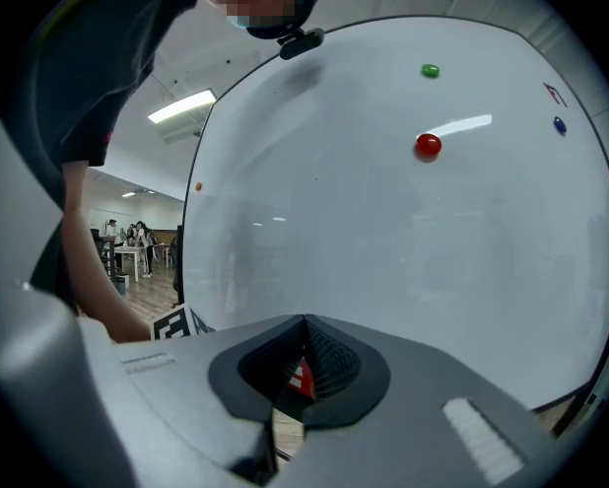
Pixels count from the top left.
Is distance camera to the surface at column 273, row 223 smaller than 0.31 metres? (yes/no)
yes
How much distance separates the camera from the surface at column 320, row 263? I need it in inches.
7.7
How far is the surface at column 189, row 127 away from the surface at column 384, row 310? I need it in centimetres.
415.6
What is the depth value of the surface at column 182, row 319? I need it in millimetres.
148
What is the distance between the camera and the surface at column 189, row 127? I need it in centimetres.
220.0
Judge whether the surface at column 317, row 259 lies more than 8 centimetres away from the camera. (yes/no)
yes
